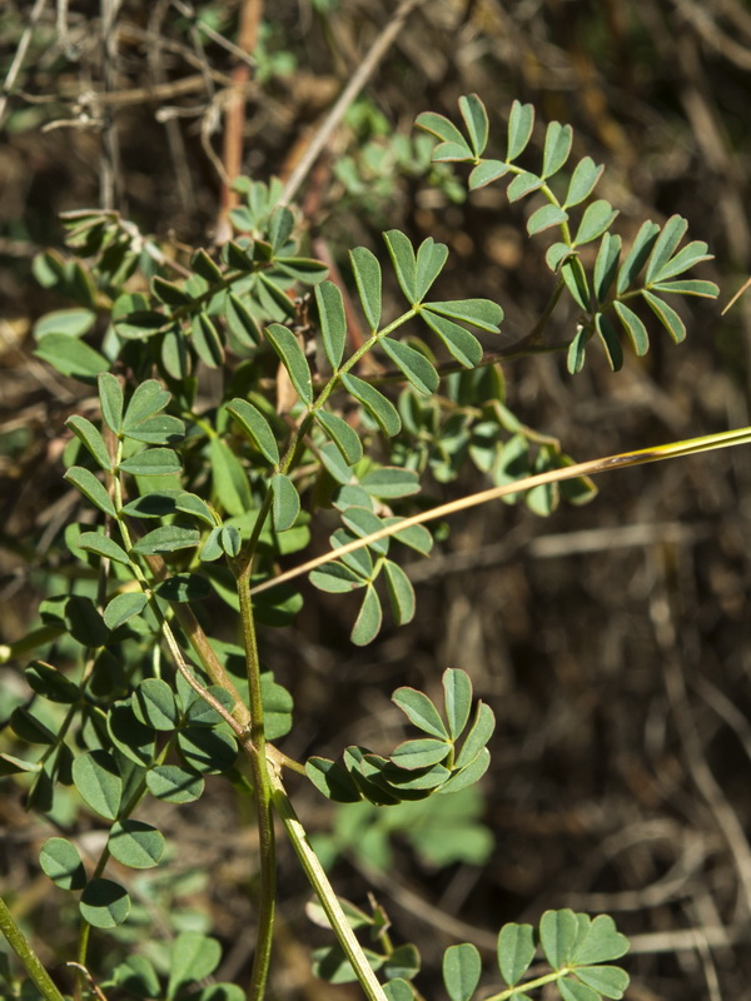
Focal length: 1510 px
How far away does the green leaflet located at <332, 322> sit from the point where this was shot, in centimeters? Approx. 18.9 cm
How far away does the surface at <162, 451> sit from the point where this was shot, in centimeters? Approx. 19.3 cm
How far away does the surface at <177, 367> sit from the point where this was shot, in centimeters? Approx. 21.3 cm
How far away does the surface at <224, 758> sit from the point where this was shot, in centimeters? Approx. 18.8 cm
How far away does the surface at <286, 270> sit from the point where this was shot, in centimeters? Approx. 21.3 cm
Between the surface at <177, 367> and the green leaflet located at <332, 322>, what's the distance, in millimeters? Approx. 33 mm
